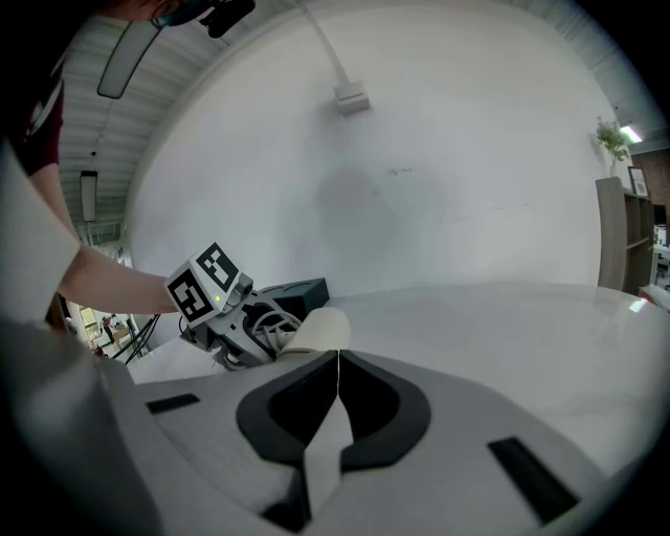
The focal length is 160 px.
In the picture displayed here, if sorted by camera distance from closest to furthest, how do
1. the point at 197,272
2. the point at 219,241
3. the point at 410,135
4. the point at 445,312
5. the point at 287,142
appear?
the point at 197,272
the point at 445,312
the point at 410,135
the point at 287,142
the point at 219,241

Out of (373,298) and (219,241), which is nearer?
(373,298)

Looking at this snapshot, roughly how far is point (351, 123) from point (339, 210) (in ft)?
0.886

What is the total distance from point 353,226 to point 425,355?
34.2cm

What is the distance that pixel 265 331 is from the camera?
214 millimetres

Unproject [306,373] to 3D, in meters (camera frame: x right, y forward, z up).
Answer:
(-0.016, 0.074, -0.055)

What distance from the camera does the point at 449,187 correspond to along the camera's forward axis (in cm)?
33.2

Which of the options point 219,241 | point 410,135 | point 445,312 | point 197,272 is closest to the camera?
point 197,272

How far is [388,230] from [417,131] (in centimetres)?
29.5

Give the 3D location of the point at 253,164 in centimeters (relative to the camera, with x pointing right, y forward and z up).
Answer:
(-29.5, 46.5, 37.1)

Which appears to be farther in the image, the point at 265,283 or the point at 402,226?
the point at 265,283

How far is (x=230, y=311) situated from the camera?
7.09 inches

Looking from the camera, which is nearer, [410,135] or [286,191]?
[410,135]

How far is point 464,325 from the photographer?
0.239 meters

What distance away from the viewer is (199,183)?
1.839 ft

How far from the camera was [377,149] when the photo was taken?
0.361m

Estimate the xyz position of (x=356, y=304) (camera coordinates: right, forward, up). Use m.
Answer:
(0.052, 0.413, -0.093)

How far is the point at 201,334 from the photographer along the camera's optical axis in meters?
0.154

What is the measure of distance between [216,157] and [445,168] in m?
0.861

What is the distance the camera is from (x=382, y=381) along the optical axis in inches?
2.51

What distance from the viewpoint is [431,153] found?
0.325 m

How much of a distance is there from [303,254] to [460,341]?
44.3 cm

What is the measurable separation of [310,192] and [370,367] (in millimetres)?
465
